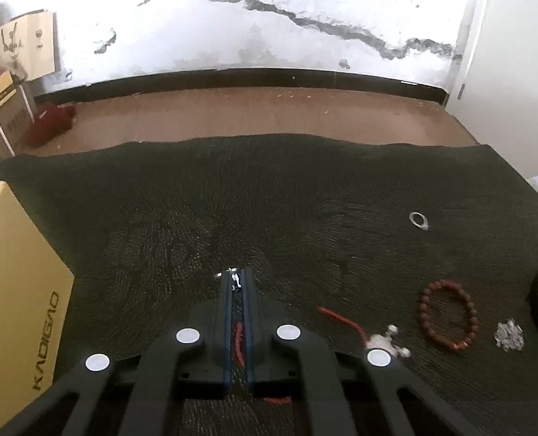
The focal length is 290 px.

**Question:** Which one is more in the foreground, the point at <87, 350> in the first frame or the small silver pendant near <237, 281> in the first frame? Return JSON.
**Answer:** {"result": "small silver pendant near <237, 281> in the first frame"}

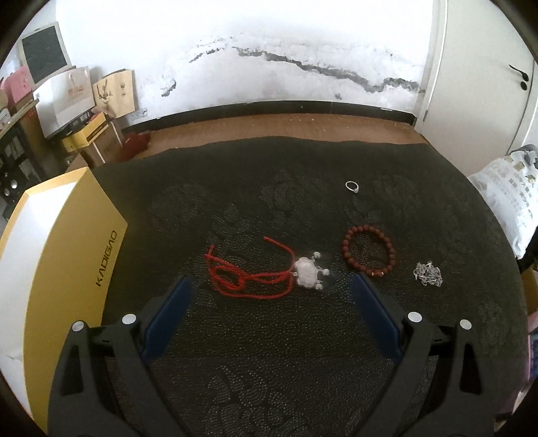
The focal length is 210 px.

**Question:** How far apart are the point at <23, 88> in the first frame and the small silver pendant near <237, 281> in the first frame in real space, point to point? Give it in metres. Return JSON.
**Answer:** {"result_m": 1.471}

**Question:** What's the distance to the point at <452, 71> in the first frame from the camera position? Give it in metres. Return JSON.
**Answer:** {"result_m": 1.366}

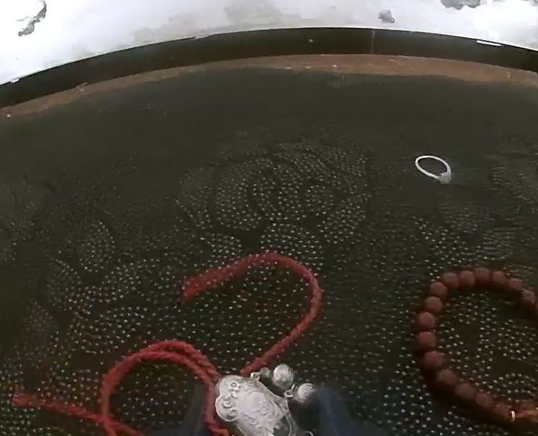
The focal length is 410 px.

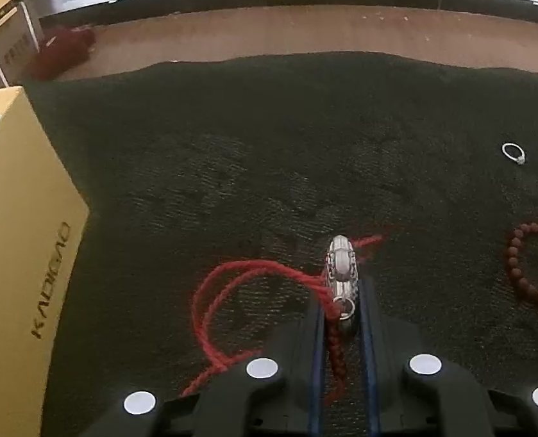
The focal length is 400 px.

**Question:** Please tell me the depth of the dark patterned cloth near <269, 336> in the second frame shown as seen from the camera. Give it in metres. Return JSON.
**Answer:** {"result_m": 0.164}

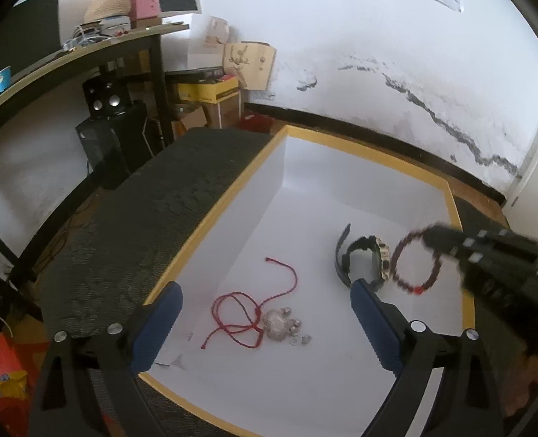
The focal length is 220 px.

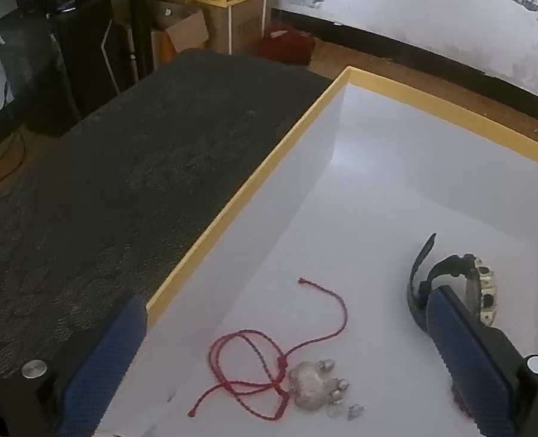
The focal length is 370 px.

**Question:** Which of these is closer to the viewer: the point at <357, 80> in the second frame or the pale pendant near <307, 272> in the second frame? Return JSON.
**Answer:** {"result": "pale pendant near <307, 272> in the second frame"}

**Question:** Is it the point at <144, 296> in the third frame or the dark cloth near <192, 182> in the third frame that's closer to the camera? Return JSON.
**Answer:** {"result": "point at <144, 296> in the third frame"}

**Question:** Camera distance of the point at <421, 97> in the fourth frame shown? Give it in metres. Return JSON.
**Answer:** {"result_m": 0.308}

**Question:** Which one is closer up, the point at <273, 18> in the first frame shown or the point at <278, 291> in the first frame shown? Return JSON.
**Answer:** {"result": "point at <278, 291> in the first frame shown"}

